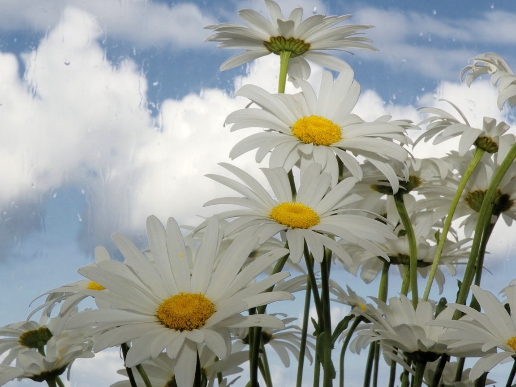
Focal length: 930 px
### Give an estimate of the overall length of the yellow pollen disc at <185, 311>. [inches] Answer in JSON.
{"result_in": 0.9}

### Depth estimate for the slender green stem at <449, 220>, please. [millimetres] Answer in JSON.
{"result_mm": 428}

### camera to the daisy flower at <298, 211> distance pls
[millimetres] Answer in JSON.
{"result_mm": 394}

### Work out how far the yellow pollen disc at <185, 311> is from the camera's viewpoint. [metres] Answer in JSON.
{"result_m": 0.349}

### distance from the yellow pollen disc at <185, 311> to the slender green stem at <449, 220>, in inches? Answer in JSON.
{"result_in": 5.7}

